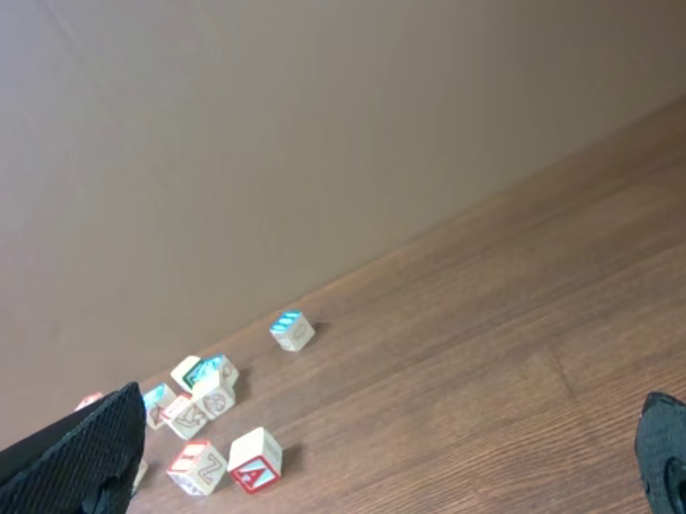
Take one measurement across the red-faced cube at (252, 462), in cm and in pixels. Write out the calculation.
Actual size ≈ 3.9 cm
Endpoints: (230, 474), (279, 449)
Apparent size = sqrt((279 - 230)^2 + (474 - 449)^2) = 55 px
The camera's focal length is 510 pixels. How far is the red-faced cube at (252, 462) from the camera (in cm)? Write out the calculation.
Distance from the camera = focal length * actual size / apparent size = 510 * 3.9 / 55 = 36.2 cm
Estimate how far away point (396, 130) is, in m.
0.59
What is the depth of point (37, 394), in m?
0.68
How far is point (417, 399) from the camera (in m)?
0.39
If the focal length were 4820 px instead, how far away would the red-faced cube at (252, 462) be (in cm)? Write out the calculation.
Distance from the camera = focal length * actual size / apparent size = 4820 * 3.9 / 55 = 341.8 cm
